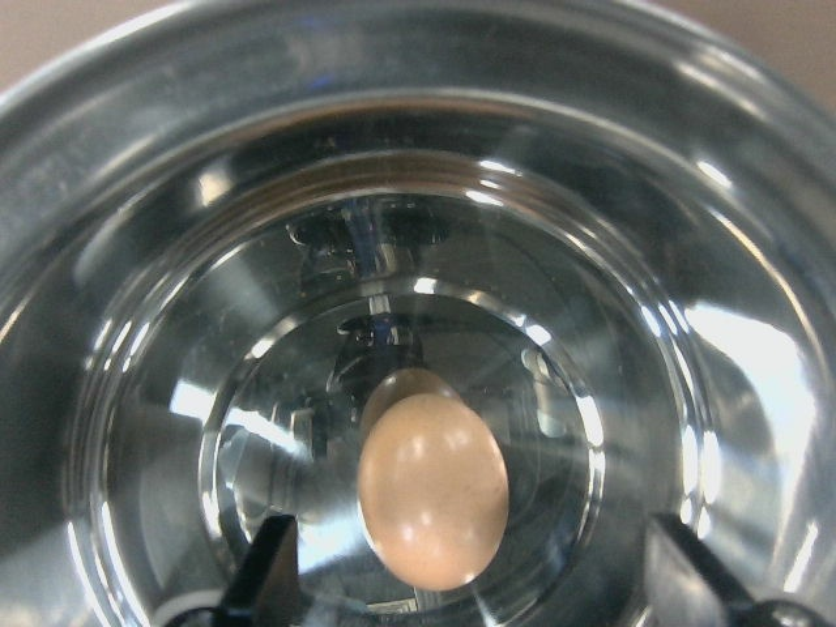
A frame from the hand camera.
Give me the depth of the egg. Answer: 16.0 cm.
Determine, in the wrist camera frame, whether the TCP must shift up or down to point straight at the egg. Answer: Up.
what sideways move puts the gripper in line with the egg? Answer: Left 1.0 cm.
